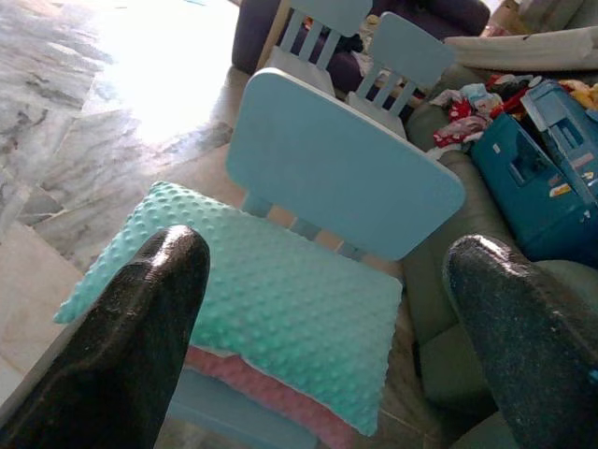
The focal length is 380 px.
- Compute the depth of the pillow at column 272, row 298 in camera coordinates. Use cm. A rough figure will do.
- The depth is 49 cm.
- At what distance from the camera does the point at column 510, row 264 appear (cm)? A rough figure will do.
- Looks like 8 cm.
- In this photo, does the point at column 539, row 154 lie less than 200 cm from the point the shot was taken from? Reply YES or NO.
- YES
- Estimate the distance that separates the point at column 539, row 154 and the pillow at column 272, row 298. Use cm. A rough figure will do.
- It's about 95 cm.
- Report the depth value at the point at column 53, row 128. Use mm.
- About 1150 mm from the camera.
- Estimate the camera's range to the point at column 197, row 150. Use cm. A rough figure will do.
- The point at column 197, row 150 sits about 141 cm away.
